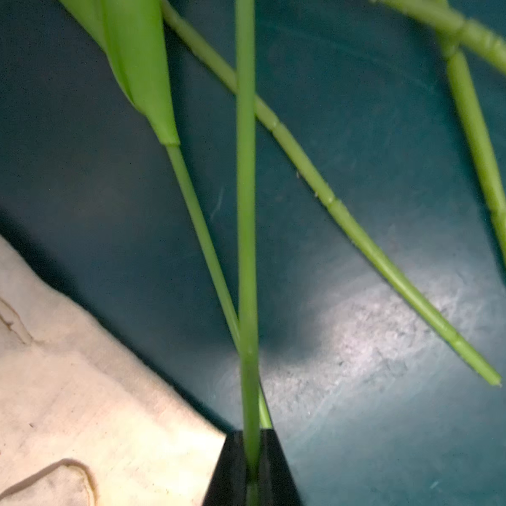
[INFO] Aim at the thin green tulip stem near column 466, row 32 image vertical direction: up
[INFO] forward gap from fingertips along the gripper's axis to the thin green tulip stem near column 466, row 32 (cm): 6.0
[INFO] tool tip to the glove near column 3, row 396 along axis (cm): 3.4
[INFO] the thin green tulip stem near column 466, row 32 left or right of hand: right
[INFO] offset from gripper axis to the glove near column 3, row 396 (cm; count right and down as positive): (-12.2, 2.4)
